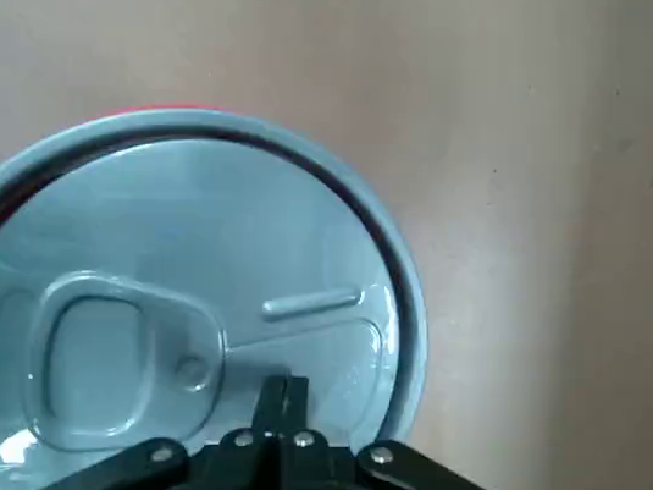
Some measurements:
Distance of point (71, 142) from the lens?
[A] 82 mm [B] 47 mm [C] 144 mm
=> C
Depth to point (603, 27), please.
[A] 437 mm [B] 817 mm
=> A
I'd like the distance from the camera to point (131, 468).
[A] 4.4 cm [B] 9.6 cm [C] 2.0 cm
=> B
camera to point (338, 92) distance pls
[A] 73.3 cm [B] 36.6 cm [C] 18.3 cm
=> B
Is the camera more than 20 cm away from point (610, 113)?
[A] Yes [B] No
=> A
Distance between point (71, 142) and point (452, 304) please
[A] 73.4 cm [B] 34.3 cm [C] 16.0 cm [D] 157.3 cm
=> B
